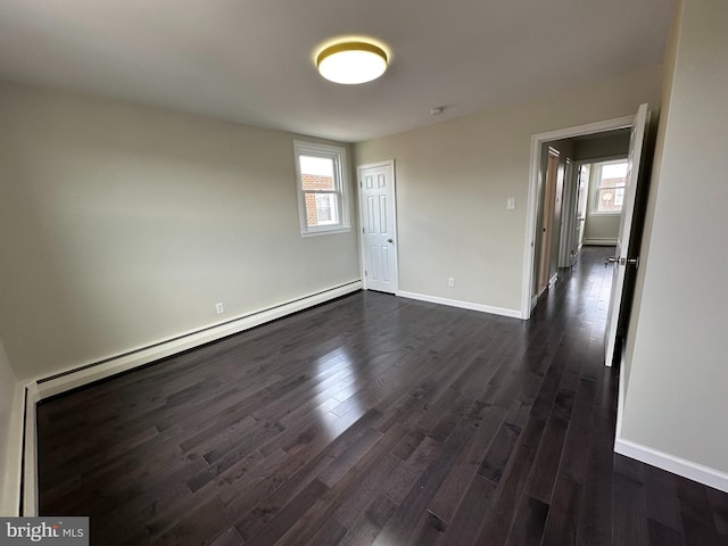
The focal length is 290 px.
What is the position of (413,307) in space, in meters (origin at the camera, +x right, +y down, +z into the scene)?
(0.71, 0.50, 4.20)

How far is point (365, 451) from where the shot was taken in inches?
69.2

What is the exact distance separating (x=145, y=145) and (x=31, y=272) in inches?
55.3

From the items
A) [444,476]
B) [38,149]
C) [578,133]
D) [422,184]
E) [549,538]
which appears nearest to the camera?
[549,538]

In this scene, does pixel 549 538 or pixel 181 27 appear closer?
pixel 549 538

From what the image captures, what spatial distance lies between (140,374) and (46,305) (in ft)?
3.03

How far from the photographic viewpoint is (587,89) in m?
2.76

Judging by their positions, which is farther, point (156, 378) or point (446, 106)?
point (446, 106)

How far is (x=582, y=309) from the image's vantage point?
3826mm

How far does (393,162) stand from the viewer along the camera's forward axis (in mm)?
4340

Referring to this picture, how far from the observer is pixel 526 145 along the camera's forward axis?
3209 millimetres

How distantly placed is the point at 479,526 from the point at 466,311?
285 centimetres

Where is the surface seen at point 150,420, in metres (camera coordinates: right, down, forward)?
(-1.54, 1.06, 2.12)

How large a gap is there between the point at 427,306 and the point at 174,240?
320 cm

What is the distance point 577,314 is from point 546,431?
244cm

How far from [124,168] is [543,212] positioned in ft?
15.8

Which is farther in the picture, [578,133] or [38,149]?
[578,133]

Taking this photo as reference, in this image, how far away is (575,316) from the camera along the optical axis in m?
3.61

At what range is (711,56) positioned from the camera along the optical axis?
120 centimetres

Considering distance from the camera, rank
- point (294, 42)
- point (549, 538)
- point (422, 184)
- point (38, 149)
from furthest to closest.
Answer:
point (422, 184), point (38, 149), point (294, 42), point (549, 538)

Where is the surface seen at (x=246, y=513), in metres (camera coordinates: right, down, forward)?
(-0.57, 1.16, 1.42)

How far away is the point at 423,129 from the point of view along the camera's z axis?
12.9ft

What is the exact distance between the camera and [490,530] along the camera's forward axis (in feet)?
4.25
